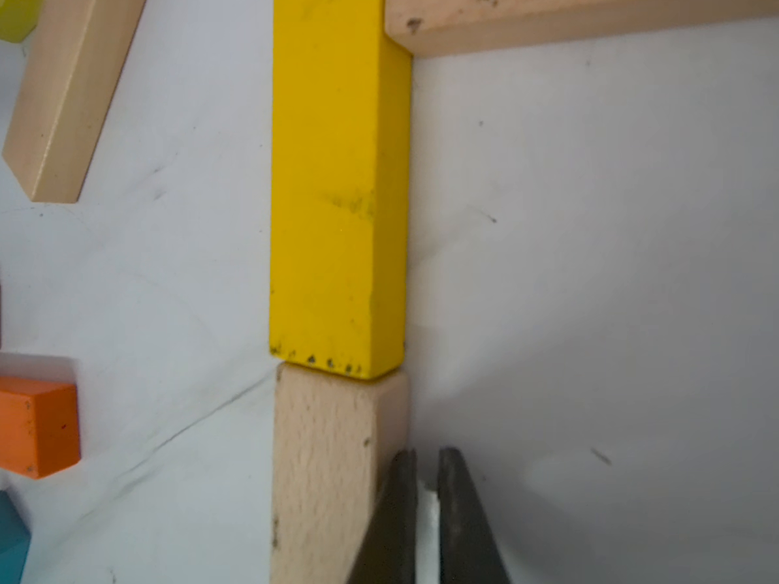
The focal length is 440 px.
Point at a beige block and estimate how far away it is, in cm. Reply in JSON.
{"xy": [341, 421], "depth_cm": 9.2}
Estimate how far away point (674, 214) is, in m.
0.076
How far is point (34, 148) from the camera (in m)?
0.148
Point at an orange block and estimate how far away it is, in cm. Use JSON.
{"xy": [5, 419], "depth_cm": 16.0}
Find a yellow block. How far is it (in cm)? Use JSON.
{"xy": [341, 68], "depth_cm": 9.0}
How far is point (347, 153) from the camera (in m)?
0.089
